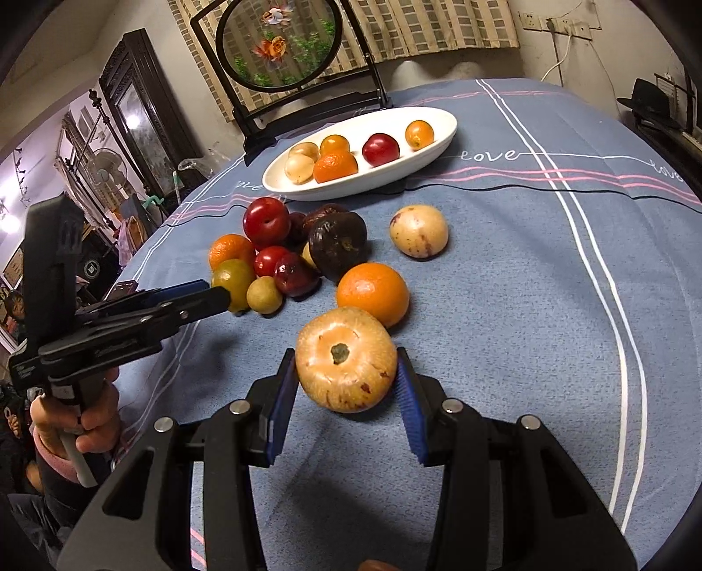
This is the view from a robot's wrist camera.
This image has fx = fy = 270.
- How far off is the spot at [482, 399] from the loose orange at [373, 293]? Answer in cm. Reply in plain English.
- The loose orange at [373, 293] and the spot at [482, 399] are 7.3 centimeters apart.
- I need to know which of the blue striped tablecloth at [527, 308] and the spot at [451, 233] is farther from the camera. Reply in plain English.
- Between the blue striped tablecloth at [527, 308] and the spot at [451, 233], the object deeper in the scene is the spot at [451, 233].
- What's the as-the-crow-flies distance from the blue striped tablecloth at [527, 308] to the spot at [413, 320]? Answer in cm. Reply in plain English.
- The distance from the blue striped tablecloth at [527, 308] to the spot at [413, 320] is 6.5 centimeters.
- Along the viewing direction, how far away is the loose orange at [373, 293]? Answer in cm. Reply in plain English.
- In this image, the depth of the loose orange at [373, 293] is roughly 13.3 centimeters.
